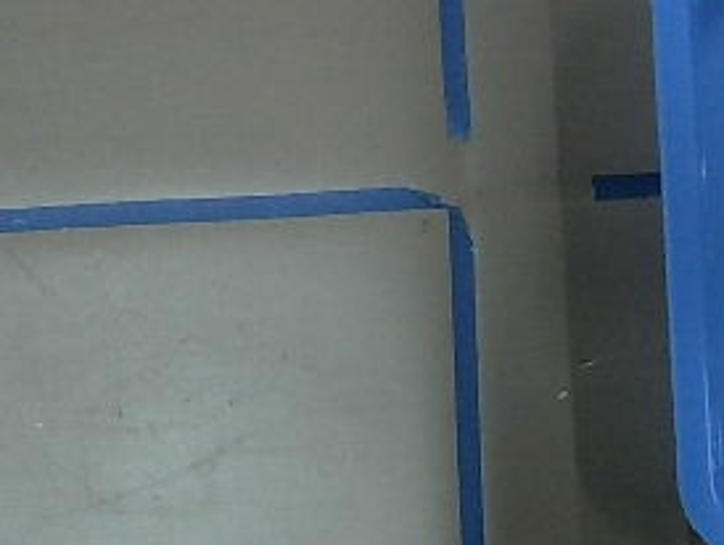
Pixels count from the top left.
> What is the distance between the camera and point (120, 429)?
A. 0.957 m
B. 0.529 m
B. 0.529 m
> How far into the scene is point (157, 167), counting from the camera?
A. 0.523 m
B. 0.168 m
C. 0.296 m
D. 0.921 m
A. 0.523 m
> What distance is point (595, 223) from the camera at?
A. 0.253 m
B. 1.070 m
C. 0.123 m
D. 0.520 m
D. 0.520 m
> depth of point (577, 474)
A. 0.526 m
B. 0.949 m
A. 0.526 m
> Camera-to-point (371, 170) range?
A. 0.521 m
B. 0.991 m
A. 0.521 m
